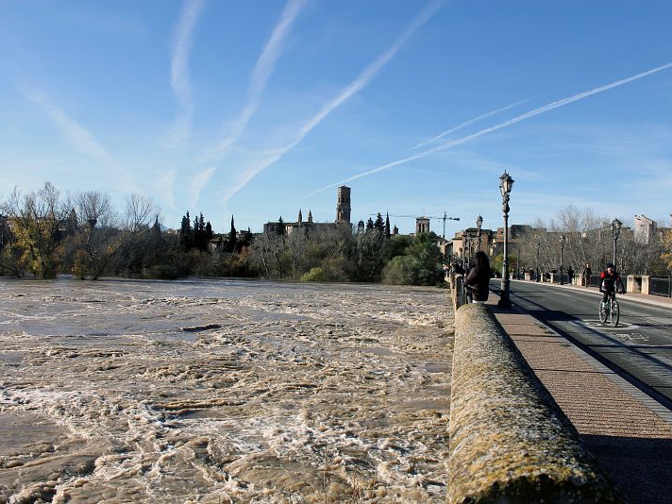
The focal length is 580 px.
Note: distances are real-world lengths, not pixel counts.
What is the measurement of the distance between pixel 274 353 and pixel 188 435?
21.2ft

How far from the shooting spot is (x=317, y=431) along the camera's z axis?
25.0 ft

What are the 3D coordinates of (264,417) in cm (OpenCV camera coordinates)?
(-102, 237, 832)

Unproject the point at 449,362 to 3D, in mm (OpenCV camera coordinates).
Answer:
(2499, 2441, 12826)

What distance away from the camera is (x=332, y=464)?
6.40m

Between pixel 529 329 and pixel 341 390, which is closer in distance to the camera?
pixel 341 390

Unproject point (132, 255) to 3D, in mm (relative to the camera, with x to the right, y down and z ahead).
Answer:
(-23314, 390, 66425)

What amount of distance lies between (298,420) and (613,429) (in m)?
4.01

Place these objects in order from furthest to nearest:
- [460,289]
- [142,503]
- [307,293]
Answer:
[307,293]
[460,289]
[142,503]

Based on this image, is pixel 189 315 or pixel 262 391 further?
pixel 189 315

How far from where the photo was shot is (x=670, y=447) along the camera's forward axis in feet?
18.0

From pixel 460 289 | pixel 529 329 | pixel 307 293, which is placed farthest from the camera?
pixel 307 293

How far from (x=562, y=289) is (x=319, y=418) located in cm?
4213

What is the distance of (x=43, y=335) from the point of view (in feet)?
54.5

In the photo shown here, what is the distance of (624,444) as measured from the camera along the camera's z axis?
5.55m

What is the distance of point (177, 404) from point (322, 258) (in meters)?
69.5

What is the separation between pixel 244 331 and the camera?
1828 cm

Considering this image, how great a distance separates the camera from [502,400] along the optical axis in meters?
3.47

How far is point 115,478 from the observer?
605 centimetres

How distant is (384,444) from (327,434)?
80 cm

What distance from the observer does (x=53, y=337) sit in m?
16.3

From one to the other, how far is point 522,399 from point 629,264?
266 feet

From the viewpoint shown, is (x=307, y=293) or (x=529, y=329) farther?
(x=307, y=293)
